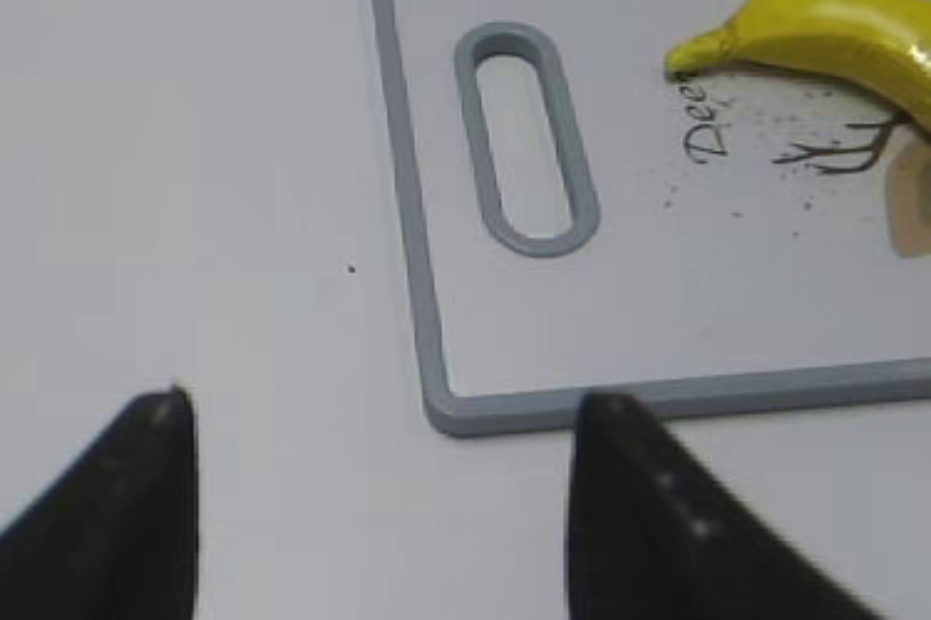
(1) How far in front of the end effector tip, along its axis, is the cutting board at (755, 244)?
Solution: 10.6 inches.
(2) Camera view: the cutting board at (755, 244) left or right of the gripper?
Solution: Right.
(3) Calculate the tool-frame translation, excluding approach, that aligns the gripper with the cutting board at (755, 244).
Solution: 5.0 inches to the right and 3.7 inches down.
